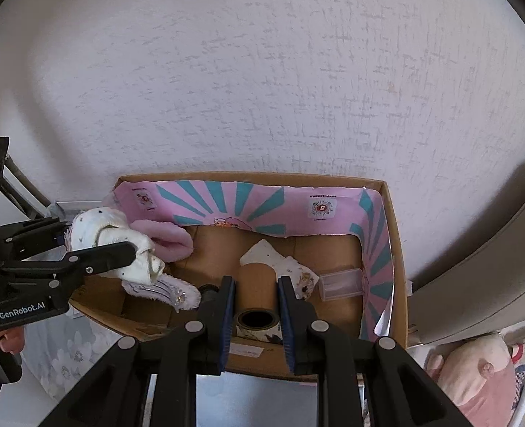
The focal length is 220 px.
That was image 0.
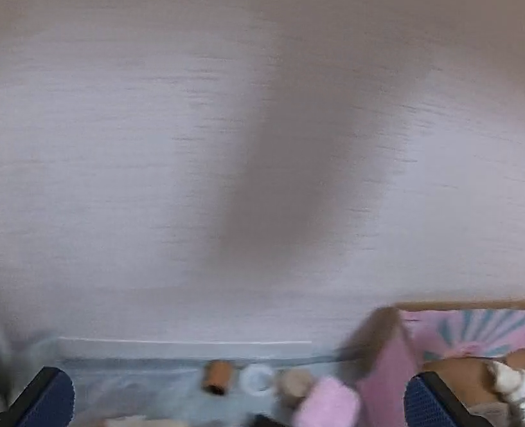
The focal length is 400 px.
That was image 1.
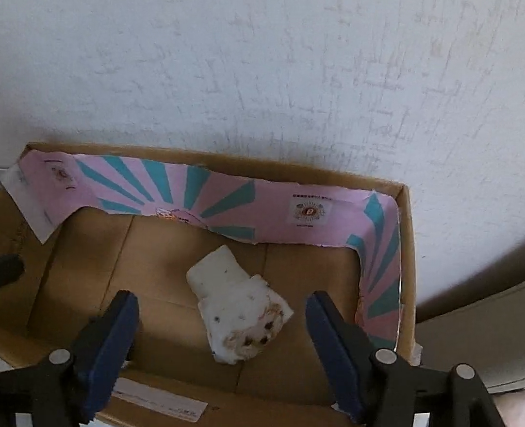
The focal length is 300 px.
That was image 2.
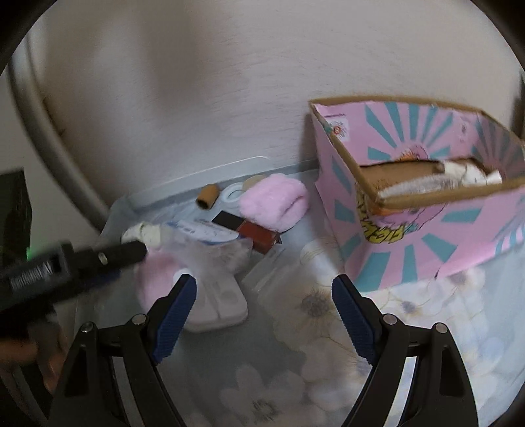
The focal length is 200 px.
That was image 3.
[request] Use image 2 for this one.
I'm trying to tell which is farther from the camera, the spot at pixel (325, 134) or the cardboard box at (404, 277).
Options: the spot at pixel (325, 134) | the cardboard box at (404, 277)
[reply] the spot at pixel (325, 134)
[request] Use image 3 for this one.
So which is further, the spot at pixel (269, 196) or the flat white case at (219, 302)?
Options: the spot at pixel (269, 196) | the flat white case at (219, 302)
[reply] the spot at pixel (269, 196)
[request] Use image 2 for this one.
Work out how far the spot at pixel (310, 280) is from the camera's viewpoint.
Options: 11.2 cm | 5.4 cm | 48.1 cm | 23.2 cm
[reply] 23.2 cm
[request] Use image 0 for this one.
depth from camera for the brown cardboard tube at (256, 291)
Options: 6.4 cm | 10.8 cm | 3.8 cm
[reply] 10.8 cm
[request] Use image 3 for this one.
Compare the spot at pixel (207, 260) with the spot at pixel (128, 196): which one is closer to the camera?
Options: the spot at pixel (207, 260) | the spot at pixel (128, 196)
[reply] the spot at pixel (207, 260)
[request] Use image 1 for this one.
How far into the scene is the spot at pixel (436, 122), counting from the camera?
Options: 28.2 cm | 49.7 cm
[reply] 28.2 cm
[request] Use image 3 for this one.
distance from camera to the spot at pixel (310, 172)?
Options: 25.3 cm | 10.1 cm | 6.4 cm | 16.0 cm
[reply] 25.3 cm
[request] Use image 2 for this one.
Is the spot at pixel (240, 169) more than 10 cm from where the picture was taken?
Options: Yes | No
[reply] Yes
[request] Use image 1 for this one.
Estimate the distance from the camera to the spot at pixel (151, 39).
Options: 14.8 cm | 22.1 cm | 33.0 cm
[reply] 22.1 cm
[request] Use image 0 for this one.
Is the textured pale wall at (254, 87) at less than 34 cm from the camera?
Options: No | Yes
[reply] Yes
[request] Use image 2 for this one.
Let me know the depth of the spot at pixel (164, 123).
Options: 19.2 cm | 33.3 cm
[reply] 19.2 cm
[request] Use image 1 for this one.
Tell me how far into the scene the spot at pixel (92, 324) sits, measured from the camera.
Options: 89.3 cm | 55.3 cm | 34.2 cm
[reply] 34.2 cm
